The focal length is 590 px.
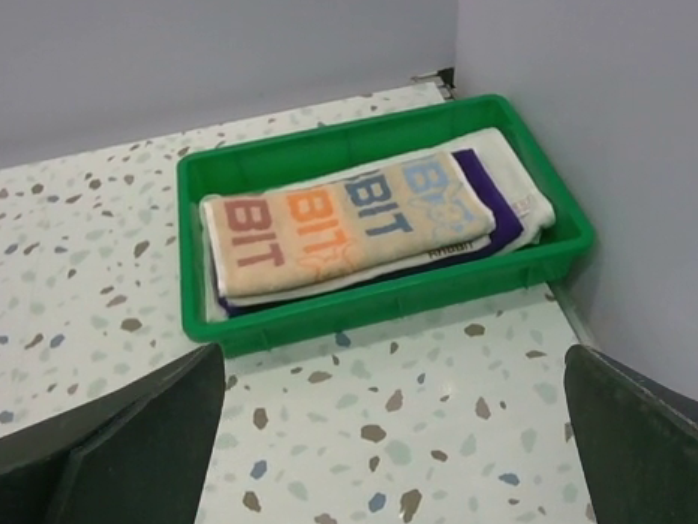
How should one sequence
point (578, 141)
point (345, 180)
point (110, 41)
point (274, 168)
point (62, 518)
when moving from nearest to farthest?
point (62, 518), point (578, 141), point (345, 180), point (274, 168), point (110, 41)

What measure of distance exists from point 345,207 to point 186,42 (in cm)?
32.9

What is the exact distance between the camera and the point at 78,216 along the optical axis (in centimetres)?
70.3

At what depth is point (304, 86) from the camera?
2.683 feet

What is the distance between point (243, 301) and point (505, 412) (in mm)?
243

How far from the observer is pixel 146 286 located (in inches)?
24.43

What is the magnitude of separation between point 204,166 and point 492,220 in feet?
1.029

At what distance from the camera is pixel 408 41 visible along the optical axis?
2.622ft

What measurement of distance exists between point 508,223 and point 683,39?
0.228 metres

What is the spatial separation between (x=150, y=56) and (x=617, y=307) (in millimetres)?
611

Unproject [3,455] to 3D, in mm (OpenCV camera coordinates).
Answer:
(-46, 26, 82)

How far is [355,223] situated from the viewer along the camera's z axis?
569 mm

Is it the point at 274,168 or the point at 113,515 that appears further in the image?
the point at 274,168

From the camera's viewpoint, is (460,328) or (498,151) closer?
(460,328)

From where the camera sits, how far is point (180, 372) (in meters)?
0.124

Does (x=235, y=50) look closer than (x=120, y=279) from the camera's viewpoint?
No

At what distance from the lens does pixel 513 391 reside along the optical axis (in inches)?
19.42

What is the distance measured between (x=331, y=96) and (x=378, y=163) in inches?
8.44

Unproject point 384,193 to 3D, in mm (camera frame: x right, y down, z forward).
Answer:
(36, -68, 593)

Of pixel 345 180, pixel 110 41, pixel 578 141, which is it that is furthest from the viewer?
pixel 110 41

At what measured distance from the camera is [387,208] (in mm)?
580

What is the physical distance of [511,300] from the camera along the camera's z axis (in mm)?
556

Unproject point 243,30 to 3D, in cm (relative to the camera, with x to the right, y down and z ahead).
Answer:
(-12.8, -28.4, 74.7)
